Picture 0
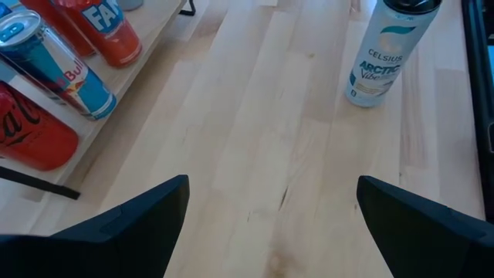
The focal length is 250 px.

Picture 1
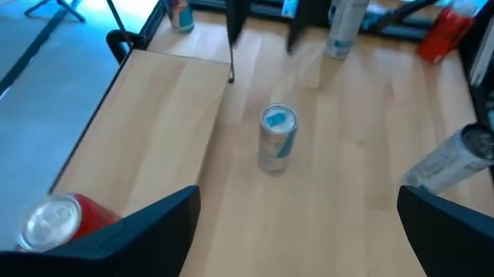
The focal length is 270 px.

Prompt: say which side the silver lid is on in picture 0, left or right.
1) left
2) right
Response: 1

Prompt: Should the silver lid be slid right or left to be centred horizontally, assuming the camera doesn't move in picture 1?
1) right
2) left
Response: 1

